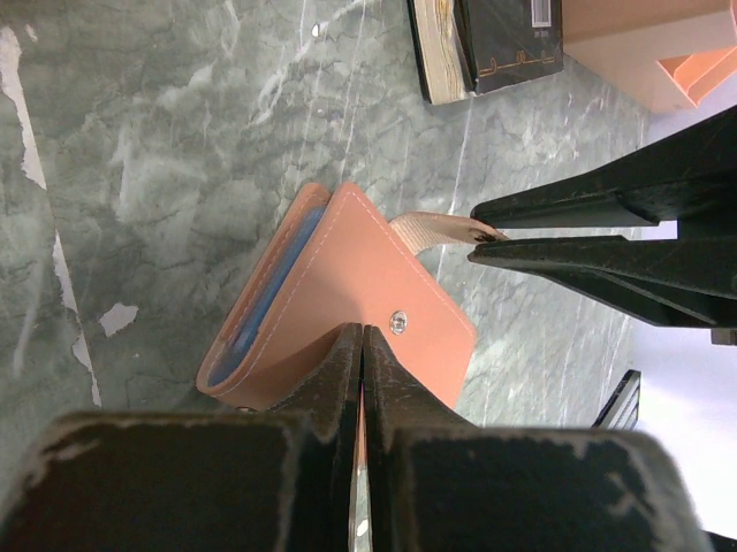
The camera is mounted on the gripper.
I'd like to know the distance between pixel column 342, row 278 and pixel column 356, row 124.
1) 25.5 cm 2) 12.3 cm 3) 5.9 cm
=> 3) 5.9 cm
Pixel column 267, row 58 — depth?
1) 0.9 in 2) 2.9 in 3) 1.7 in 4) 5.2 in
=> 4) 5.2 in
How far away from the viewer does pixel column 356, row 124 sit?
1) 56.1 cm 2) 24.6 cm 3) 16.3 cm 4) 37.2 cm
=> 3) 16.3 cm
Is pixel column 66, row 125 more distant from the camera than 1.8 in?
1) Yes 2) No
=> 1) Yes
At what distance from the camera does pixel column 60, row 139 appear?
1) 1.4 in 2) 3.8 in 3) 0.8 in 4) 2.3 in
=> 2) 3.8 in
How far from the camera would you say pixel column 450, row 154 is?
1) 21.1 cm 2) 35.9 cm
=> 1) 21.1 cm
